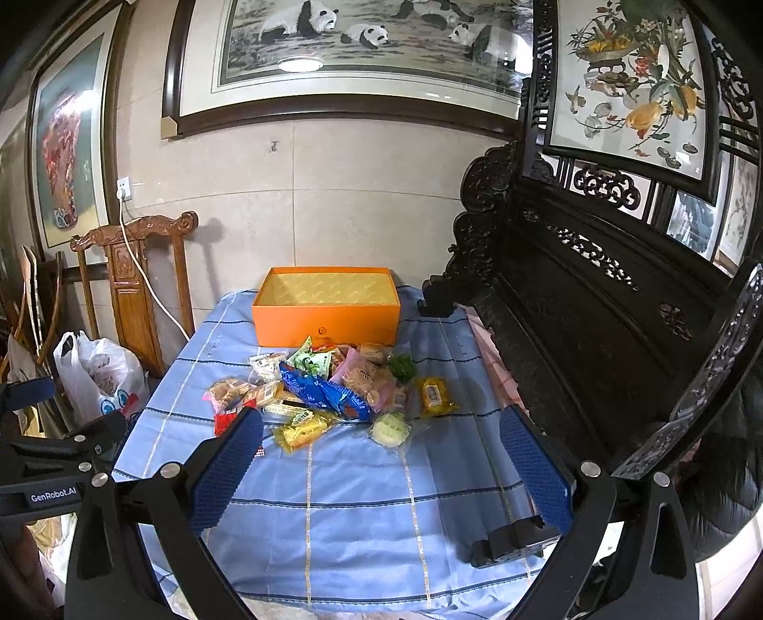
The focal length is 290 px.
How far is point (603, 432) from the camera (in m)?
0.333
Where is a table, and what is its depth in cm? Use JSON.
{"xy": [358, 524], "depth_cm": 35.2}
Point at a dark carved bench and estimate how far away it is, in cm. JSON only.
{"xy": [597, 333], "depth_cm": 37.7}
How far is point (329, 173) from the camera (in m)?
0.695
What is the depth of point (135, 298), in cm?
69.1
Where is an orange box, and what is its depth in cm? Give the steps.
Location: (327, 309)
Opposite edges: (252, 308), (400, 308)
Size in pixels = 400 − 252 = 148 px
Real size ≈ 32.9 cm
Distance from the camera = focal length × real size / size in pixels = 290 × 32.9 / 148 = 64.5 cm
